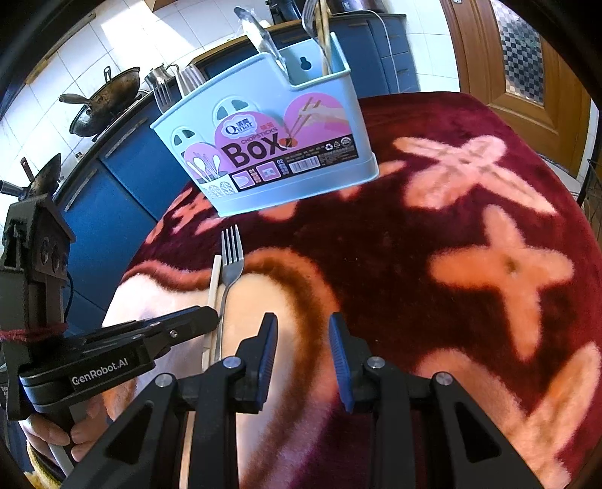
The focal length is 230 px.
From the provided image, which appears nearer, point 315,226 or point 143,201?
point 315,226

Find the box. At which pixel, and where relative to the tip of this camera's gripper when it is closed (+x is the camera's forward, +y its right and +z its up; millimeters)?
(278, 151), offset (51, -20, 130)

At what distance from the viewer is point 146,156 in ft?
1.597

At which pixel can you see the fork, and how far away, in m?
(230, 260), 0.194 m

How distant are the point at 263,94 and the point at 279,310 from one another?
15.9 cm

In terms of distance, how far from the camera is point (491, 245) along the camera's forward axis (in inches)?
4.35

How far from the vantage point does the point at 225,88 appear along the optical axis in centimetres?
13.4

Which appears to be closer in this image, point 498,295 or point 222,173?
point 498,295

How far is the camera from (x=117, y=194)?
1.563 ft

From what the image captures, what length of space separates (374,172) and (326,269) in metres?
0.112

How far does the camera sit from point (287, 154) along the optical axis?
184mm

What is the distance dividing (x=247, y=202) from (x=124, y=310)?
0.212 meters

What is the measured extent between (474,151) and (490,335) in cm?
18.6

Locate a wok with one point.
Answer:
(102, 102)

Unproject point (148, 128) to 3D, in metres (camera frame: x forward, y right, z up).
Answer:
(0.446, -0.418, 0.361)

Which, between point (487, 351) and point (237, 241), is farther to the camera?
point (237, 241)

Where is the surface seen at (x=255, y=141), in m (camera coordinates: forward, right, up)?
(0.174, -0.039, 0.100)

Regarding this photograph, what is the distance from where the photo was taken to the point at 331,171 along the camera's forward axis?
0.195 metres

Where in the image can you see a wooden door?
(527,56)

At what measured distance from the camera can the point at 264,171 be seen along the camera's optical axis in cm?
20.0

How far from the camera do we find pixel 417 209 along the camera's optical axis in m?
0.151
